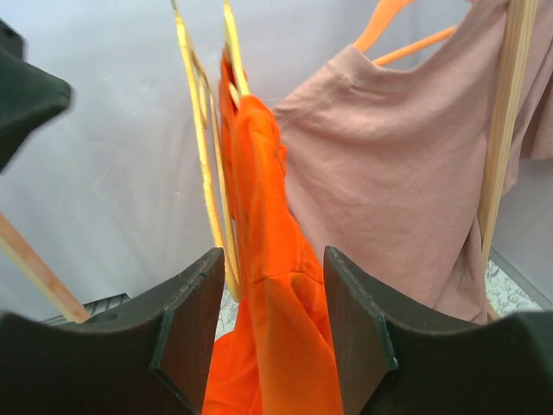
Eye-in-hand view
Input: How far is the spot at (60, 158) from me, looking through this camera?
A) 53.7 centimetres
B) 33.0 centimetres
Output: A)
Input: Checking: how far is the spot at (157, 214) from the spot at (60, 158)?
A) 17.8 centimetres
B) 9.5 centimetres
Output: A)
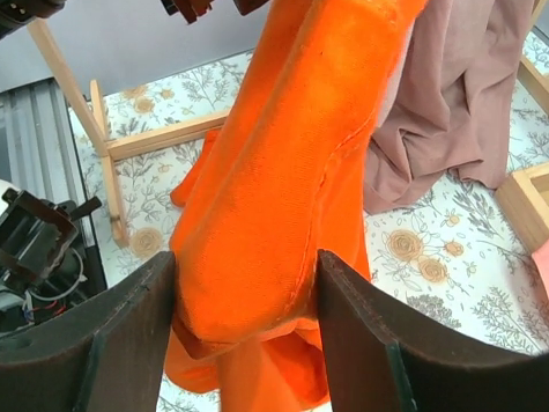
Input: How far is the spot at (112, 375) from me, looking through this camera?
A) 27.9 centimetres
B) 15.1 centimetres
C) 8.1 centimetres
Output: C)
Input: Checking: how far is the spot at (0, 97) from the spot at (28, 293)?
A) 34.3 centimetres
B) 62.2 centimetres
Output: A)
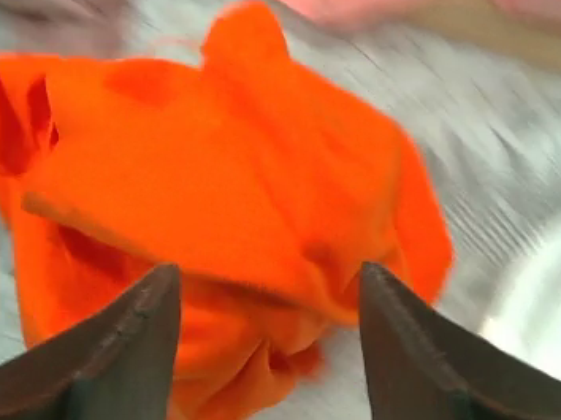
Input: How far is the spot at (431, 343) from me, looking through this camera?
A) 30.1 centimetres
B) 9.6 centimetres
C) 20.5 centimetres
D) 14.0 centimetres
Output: B)
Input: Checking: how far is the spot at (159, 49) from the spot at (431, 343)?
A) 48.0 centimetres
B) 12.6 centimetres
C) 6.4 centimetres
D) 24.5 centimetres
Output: A)
